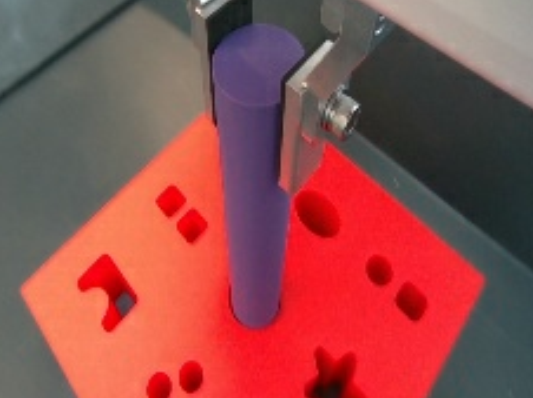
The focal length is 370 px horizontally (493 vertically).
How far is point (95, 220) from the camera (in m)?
0.277
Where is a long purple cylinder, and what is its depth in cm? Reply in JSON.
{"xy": [251, 64], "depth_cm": 12.3}
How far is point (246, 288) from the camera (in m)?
0.201
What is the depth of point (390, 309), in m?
0.241
